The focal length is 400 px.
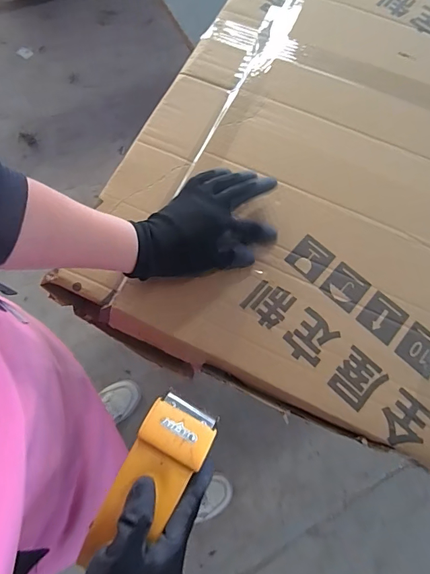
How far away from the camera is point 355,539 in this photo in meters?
1.080

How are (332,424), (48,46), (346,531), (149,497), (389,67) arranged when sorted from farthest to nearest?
1. (48,46)
2. (346,531)
3. (389,67)
4. (332,424)
5. (149,497)

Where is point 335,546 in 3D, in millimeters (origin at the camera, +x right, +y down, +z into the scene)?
(304, 642, 1078)

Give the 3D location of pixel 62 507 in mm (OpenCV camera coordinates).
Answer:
(-164, 233, 461)

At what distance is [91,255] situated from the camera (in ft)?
1.161

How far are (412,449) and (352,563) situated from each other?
2.808 ft

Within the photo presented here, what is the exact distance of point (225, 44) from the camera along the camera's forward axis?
53.2 centimetres

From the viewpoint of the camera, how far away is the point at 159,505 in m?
0.358

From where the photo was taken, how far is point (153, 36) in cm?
150.7

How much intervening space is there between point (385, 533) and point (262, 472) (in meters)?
0.345

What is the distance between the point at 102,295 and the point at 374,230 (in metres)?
0.311

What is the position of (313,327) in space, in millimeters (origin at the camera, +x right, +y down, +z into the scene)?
(103, 39, 420)

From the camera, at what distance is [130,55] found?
1.478 m

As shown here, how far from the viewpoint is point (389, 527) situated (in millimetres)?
1121

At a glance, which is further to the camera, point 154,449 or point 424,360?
point 424,360

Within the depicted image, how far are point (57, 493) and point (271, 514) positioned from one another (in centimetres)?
84.7

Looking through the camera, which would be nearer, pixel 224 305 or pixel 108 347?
pixel 224 305

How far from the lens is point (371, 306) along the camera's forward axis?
42.7cm

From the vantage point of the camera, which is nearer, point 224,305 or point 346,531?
point 224,305

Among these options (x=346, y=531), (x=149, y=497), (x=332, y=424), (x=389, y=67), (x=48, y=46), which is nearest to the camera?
(x=149, y=497)

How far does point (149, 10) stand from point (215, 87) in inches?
54.80

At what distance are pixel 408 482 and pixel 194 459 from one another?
1012 mm

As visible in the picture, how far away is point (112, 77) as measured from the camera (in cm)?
146.0
